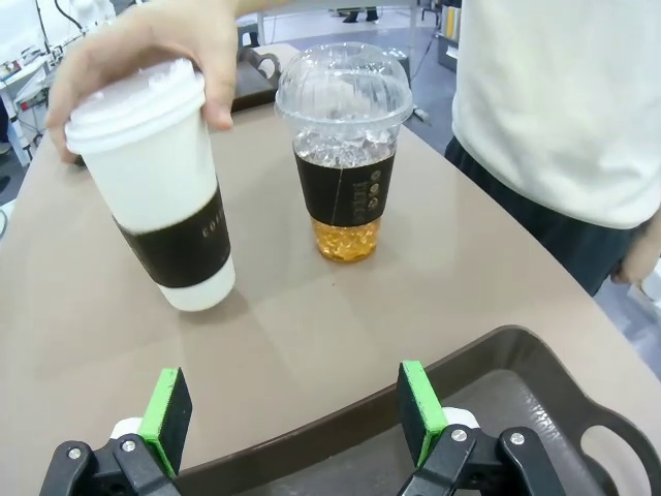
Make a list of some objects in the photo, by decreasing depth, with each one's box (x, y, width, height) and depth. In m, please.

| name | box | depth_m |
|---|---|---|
| brown plastic tray | [231, 48, 50, 64] | 0.597 |
| brown plastic tray | [178, 327, 483, 169] | 0.240 |
| clear plastic cup | [276, 42, 137, 219] | 0.207 |

